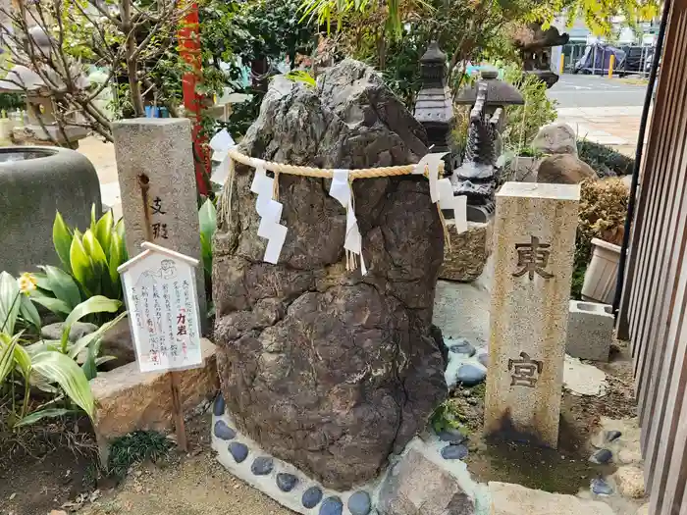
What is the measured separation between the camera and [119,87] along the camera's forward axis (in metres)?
5.75

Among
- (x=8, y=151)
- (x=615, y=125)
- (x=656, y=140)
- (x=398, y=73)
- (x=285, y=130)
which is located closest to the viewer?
(x=285, y=130)

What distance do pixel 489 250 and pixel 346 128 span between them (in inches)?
94.3

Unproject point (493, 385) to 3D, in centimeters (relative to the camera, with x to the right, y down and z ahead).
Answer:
(76, 65, 293)

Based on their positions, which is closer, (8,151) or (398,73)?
(8,151)

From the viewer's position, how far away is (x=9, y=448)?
3041mm

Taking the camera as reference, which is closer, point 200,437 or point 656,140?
point 200,437

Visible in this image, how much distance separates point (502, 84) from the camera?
598 centimetres

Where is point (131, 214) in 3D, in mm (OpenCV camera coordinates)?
(-1259, -256, 3422)

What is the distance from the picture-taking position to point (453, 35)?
20.8 feet

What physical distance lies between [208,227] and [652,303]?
2.88m

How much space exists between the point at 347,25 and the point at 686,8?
383 centimetres

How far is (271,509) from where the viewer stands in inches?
110

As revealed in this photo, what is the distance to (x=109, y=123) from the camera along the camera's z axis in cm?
480

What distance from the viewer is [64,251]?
151 inches

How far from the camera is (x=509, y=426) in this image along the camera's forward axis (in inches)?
117

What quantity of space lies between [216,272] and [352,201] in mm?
910

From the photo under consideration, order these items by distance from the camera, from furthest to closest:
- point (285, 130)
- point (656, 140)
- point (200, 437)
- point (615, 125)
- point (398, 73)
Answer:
1. point (615, 125)
2. point (398, 73)
3. point (656, 140)
4. point (200, 437)
5. point (285, 130)

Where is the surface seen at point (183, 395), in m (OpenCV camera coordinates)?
(-0.91, 0.78, 3.27)

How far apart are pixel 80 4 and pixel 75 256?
7.55 ft

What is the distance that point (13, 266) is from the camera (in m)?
4.07

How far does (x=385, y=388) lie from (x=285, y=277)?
2.36 ft

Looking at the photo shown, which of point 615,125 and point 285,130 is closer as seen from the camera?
point 285,130
